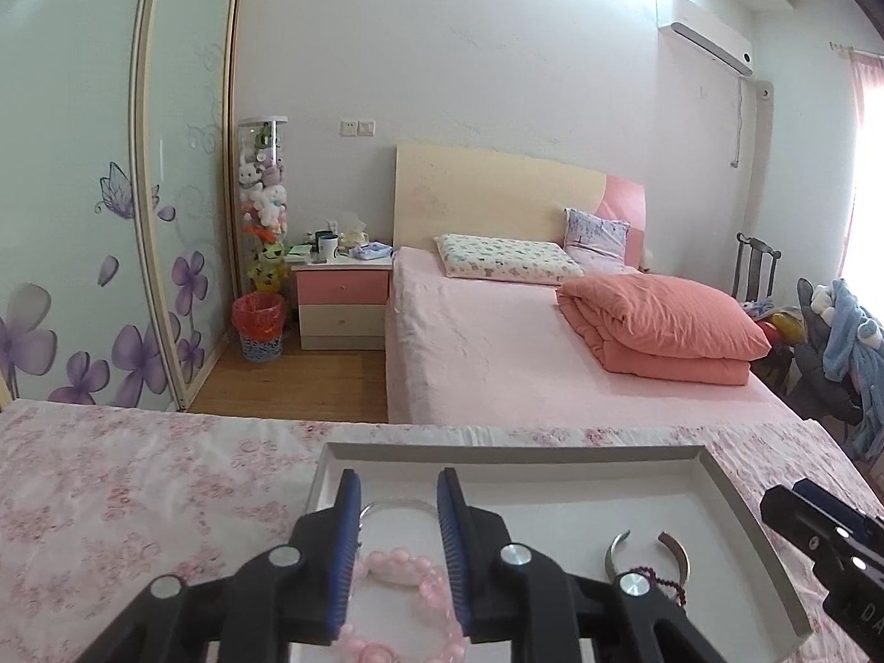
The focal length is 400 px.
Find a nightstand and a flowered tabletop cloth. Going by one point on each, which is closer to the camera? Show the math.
Nightstand: at (341, 294), depth ≈ 182.1 cm
Flowered tabletop cloth: at (69, 506), depth ≈ 22.2 cm
Compare the depths: 22.2 < 182.1
Answer: flowered tabletop cloth
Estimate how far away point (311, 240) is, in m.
1.928
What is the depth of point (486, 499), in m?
0.268
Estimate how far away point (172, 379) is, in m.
1.420
